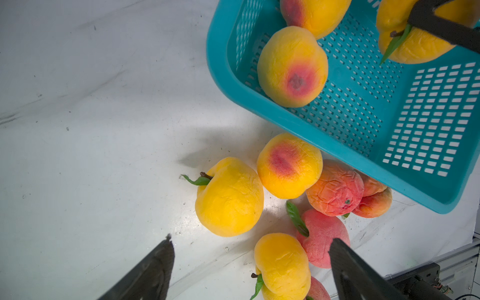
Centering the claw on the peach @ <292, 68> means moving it 45 millimeters to the right and 81 millimeters up.
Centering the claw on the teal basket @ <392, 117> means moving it 259 millimeters to the right and 3 millimeters up.
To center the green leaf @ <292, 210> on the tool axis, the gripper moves 71 millimeters to the right and 106 millimeters down.
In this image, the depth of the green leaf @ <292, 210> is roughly 257 millimeters.
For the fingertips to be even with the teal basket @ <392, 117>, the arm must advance 228 millimeters.
